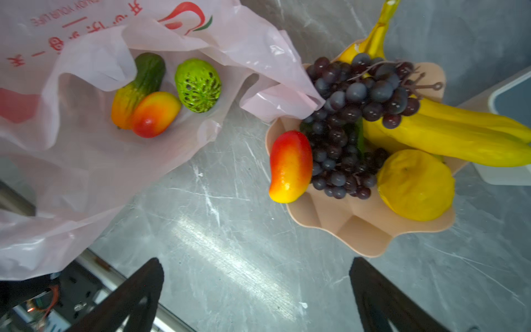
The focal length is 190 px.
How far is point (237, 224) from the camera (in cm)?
30.2
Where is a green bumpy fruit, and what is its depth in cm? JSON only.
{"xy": [198, 84], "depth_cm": 26.5}
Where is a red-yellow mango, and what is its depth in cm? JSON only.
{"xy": [155, 113], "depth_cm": 28.6}
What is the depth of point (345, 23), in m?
0.32
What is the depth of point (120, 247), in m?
0.31
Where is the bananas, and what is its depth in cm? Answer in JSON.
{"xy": [448, 135], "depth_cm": 19.6}
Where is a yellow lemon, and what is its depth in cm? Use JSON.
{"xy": [416, 186], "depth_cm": 19.9}
